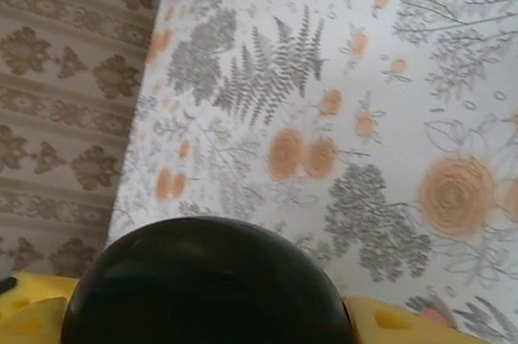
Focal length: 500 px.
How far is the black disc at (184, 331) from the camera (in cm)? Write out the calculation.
Real size: about 4.6 cm
Endpoints: (63, 331), (350, 331)
Size in the image = 350 - 63 = 287 px
Distance = focal length * real size / size in the image = 500 * 4.6 / 287 = 8.0 cm
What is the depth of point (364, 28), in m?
0.34
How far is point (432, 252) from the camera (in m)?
0.26
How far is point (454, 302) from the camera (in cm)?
24.0
